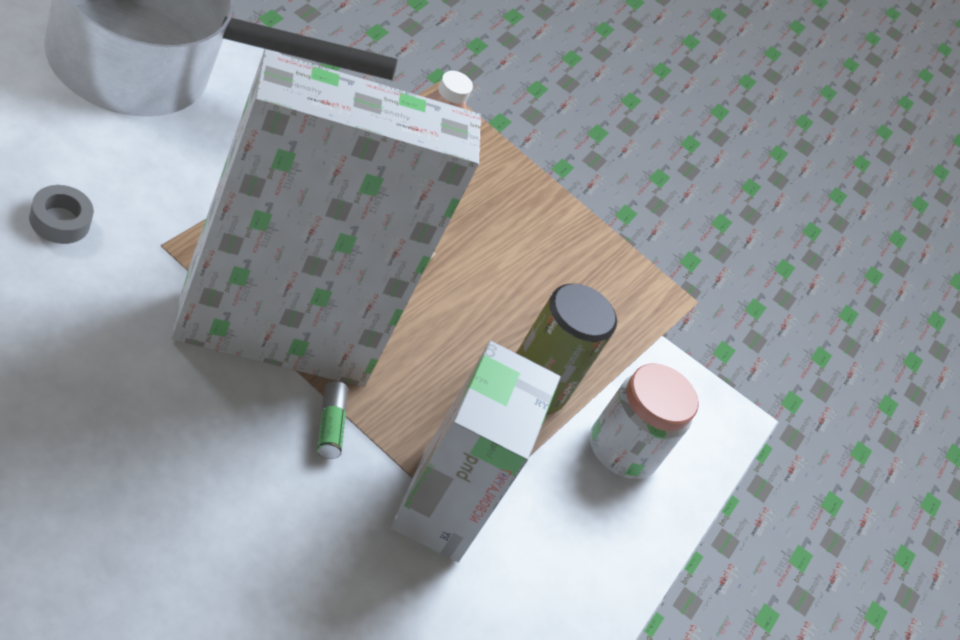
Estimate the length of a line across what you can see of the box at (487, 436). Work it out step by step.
Physical span ≈ 18.4 cm
Endpoints: (424, 544), (531, 362)
Span in pixels = √((531 − 424)² + (544 − 362)²) = 211 px
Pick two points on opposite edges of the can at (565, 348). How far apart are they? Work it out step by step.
Physical span ≈ 6.4 cm
Endpoints: (532, 326), (591, 365)
Span in pixels = √((591 − 532)² + (365 − 326)²) = 71 px
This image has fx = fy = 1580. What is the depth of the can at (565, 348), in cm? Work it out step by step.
Distance from the camera = focal length × physical span / span in pixels = 1580 × 6.4 / 71 = 142.4 cm
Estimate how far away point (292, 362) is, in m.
1.406
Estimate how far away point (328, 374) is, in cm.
141.7
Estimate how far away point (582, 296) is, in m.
1.426
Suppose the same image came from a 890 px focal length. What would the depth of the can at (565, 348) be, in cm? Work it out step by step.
Distance from the camera = focal length × physical span / span in pixels = 890 × 6.4 / 71 = 80.2 cm
